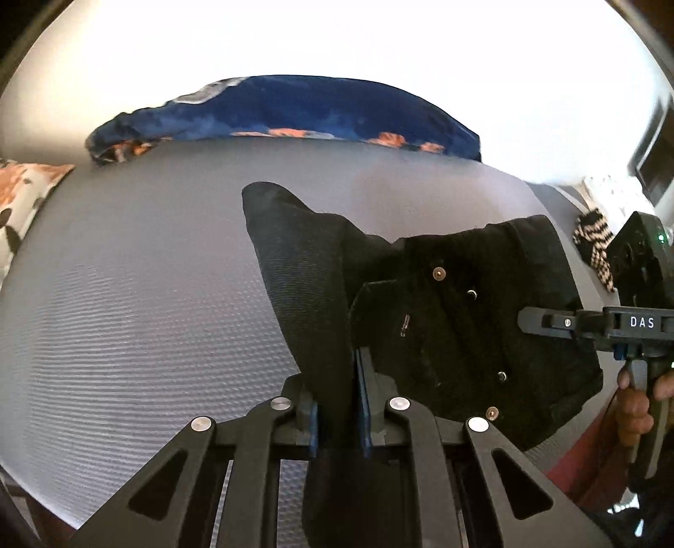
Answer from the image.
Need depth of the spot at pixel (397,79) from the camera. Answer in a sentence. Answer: Seen from the camera, the spot at pixel (397,79) lies at a depth of 38.4 cm.
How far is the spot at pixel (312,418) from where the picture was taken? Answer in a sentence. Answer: The camera sees the spot at pixel (312,418) at a depth of 7.5 cm.
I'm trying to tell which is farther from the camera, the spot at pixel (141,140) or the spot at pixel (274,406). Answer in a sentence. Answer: Given the spot at pixel (141,140) and the spot at pixel (274,406), the farther one from the lens is the spot at pixel (141,140).
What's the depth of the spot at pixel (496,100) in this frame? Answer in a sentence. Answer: The distance from the camera to the spot at pixel (496,100) is 40.6 cm.
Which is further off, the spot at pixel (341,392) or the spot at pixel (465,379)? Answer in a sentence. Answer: Out of the spot at pixel (341,392) and the spot at pixel (465,379), the one further from the camera is the spot at pixel (465,379).
